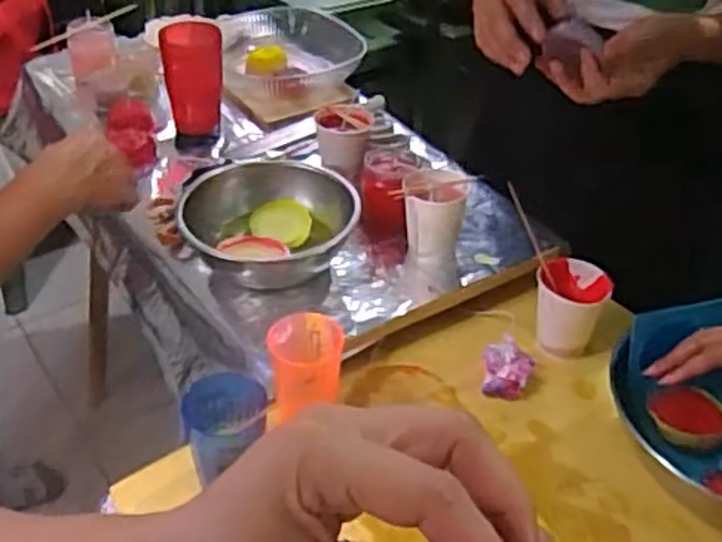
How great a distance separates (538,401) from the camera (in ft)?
2.771

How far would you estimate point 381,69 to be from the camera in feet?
6.947

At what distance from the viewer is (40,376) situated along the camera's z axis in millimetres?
1715

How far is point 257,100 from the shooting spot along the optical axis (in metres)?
1.189

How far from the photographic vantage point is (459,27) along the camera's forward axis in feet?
7.013

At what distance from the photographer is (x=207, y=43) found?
1080 mm

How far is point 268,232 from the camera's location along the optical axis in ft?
3.108

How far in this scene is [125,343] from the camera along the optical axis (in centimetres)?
174.0

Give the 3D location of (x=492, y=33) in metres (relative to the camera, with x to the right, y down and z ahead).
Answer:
(0.127, -0.232, 0.802)

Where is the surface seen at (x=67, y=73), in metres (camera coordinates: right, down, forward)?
(-0.434, -0.295, 1.233)

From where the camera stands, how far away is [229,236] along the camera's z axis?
907mm
